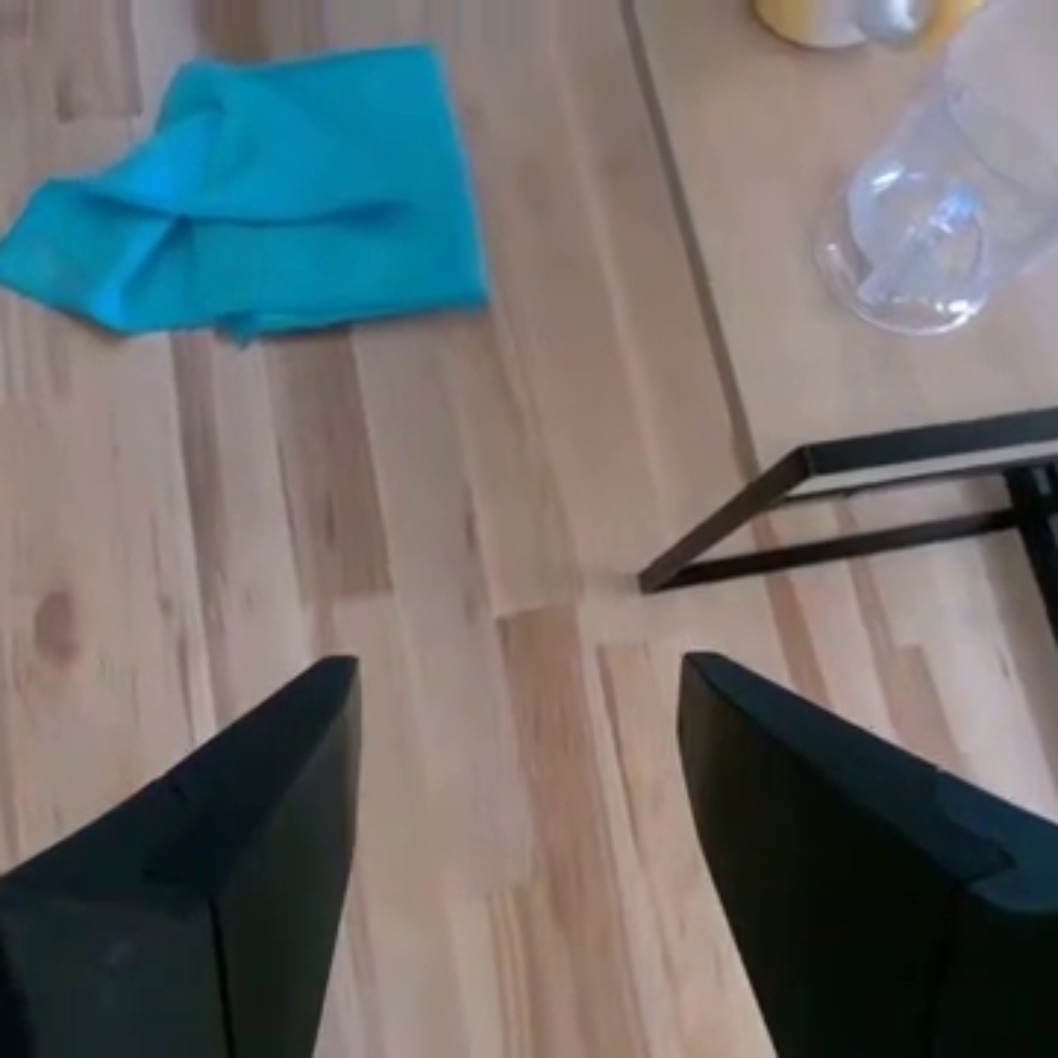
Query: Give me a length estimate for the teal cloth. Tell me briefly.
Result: Best guess, 9.0 inches.
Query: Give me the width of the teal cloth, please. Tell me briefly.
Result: About 5.6 inches across.
